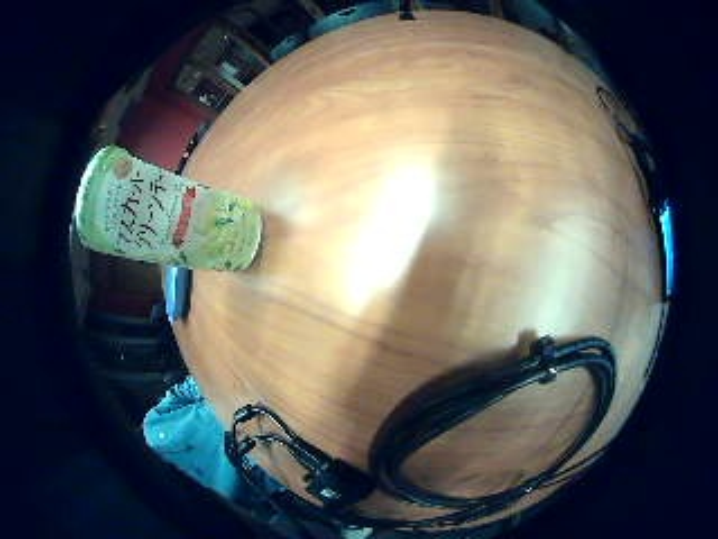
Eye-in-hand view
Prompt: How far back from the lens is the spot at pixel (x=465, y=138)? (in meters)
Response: roughly 0.073 m

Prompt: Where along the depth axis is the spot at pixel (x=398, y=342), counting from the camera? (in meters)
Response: roughly 0.076 m

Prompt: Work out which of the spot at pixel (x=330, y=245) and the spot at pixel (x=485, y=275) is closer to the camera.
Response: the spot at pixel (x=485, y=275)

